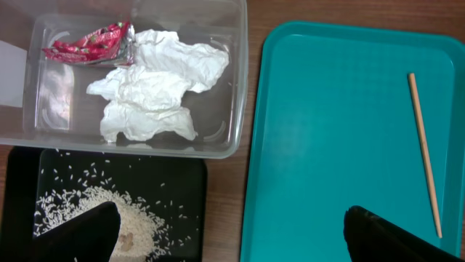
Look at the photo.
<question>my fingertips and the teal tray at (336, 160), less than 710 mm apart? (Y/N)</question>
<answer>Y</answer>
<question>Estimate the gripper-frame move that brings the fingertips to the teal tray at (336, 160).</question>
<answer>153 mm to the right, then 119 mm down, then 224 mm forward</answer>
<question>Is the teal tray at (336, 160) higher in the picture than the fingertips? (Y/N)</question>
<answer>Y</answer>
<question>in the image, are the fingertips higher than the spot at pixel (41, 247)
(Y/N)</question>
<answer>Y</answer>
